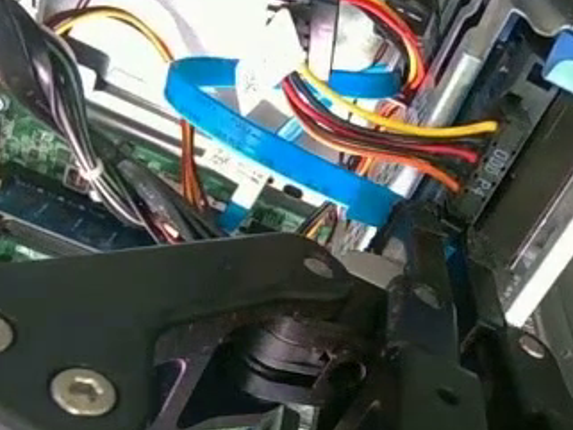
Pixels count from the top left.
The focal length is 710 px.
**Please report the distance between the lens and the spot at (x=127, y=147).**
25.9 centimeters

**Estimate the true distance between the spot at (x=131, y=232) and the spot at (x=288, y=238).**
21.3 centimeters

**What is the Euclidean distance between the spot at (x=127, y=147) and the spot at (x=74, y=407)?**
19.7 centimeters

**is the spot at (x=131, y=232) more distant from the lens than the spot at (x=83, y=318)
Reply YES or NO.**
YES

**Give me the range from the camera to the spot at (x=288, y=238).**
11.6 centimeters

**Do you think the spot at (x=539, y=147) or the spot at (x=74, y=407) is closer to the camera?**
The spot at (x=74, y=407)

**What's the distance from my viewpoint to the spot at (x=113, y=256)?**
9.3 centimeters

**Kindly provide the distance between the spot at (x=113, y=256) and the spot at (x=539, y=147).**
9.5 centimeters

